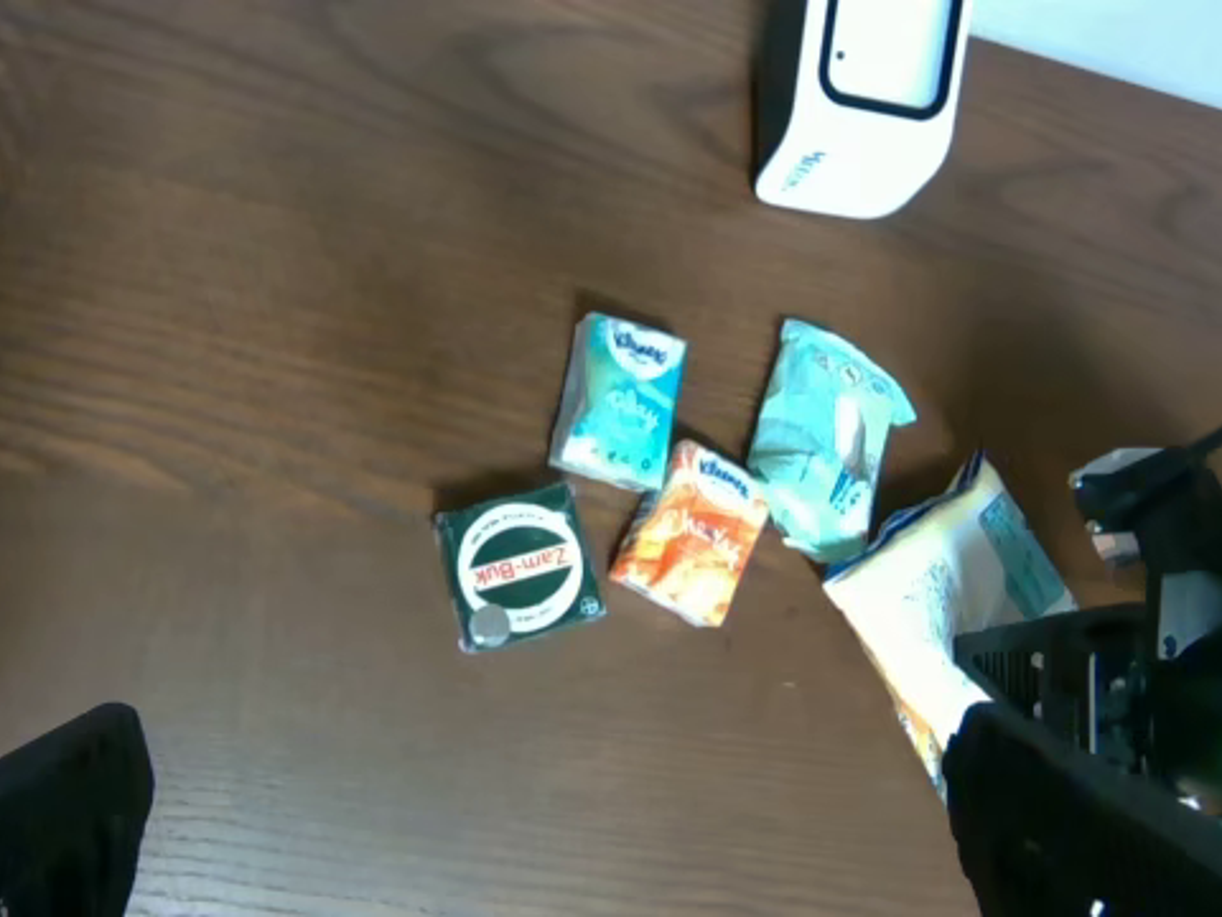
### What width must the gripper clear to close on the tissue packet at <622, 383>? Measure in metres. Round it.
0.05 meters

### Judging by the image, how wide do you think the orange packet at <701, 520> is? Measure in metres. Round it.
0.05 meters

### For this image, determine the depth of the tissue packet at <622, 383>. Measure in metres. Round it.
0.38 meters

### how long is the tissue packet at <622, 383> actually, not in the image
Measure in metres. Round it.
0.08 meters

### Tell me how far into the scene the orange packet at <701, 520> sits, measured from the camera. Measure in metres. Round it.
0.38 meters

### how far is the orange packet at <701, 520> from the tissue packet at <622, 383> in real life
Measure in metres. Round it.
0.07 meters

